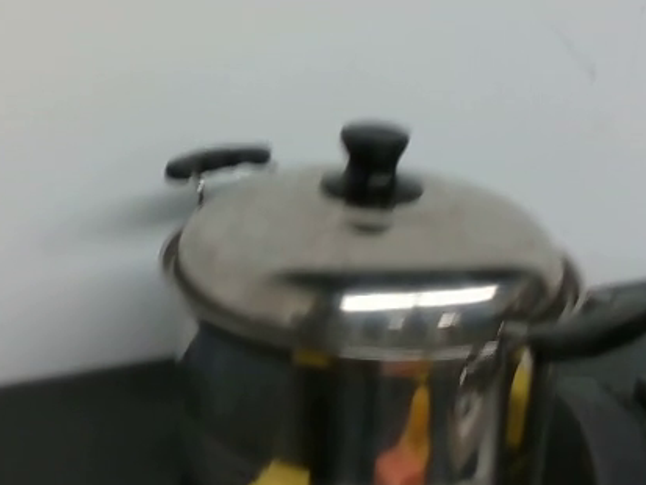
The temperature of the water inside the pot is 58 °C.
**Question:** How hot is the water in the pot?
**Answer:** The water in the pot is at 58 °C.

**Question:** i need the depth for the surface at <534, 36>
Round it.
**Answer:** Approximately 74 centimeters.

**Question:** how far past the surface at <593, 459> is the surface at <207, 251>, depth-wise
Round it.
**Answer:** Approximately 39 centimeters.

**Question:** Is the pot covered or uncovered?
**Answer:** The pot is covered.

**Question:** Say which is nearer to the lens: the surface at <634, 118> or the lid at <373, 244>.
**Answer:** The lid at <373, 244>.

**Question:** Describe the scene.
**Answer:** A shiny metal pot with a lid and black handles stands on a dark surface in front of a pale wall. Yellow and orange colours show on its polished side, and the image is rather blurry.

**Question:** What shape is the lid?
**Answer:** The lid is round and slightly domed.

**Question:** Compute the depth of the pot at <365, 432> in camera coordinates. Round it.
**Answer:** Approximately 47 centimeters.

